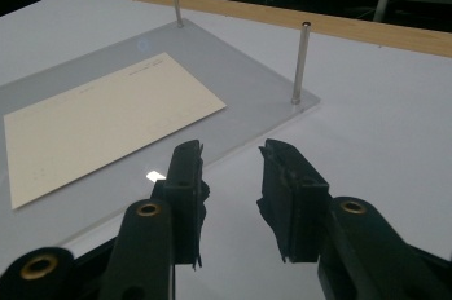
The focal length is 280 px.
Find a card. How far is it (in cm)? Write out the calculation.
Pixel: (101, 122)
Edge pixels: (8, 162), (191, 75)
Span in pixels = √((191 − 8)² + (162 − 75)²) = 203 px
True span ≈ 18.5 cm
Distance = focal length × true span / span in pixels = 280 × 18.5 / 203 = 25.5 cm
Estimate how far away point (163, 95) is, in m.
0.280
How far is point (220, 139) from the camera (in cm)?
22.8
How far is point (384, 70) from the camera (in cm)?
26.7
